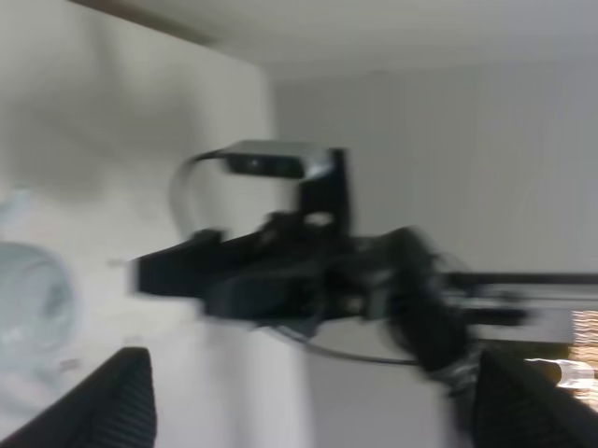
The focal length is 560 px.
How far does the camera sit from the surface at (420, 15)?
Maybe 604 mm.
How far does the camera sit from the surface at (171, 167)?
Maybe 549 mm.
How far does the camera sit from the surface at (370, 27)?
Maybe 636 mm.
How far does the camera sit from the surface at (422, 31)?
Maybe 657 mm.
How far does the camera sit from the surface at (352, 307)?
Maybe 309 mm.
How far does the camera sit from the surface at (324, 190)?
Maybe 361 mm.
